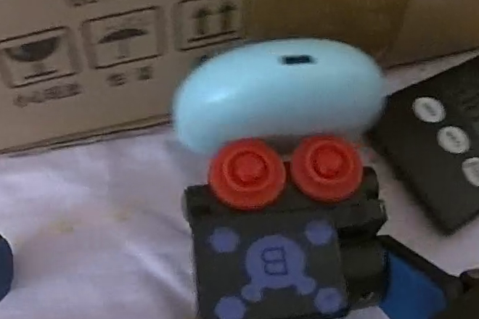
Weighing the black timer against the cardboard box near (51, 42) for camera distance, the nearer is the cardboard box.
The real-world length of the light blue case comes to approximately 2.3 inches.
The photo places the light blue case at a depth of 5.2 inches.
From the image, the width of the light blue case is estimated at 1.0 inches.
